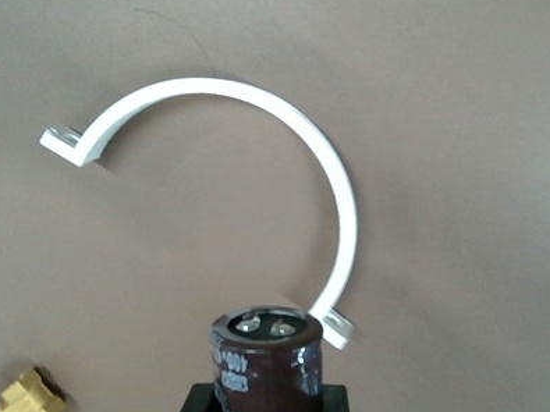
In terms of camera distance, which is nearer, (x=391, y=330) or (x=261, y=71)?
(x=261, y=71)

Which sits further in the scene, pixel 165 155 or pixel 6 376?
pixel 6 376

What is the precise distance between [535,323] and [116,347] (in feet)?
0.84

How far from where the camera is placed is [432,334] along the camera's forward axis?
313mm

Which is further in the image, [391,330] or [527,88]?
[391,330]

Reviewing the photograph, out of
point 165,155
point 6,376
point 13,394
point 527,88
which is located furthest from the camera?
point 6,376

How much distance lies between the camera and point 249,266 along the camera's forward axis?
318mm

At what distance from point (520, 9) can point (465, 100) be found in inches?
2.00

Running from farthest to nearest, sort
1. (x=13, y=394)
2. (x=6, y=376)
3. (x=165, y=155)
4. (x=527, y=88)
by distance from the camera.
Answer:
(x=6, y=376), (x=13, y=394), (x=165, y=155), (x=527, y=88)

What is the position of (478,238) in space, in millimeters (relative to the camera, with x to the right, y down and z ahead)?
(114, 18, 296)

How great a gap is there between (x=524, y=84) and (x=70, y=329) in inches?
11.94

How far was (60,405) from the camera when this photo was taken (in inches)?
13.78

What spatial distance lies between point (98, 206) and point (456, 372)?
23.6 centimetres

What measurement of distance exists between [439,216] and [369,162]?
0.05 meters

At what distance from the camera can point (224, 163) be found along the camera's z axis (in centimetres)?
30.6

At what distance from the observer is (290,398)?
134 millimetres

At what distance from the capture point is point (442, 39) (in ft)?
0.91

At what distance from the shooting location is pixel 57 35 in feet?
0.99

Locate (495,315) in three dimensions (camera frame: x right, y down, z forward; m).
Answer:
(0.128, 0.064, 0.305)

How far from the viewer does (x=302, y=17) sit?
11.14 inches

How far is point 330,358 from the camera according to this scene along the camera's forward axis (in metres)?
0.33

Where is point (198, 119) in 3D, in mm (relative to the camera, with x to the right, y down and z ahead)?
(-42, -48, 303)

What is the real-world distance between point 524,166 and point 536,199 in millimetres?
20
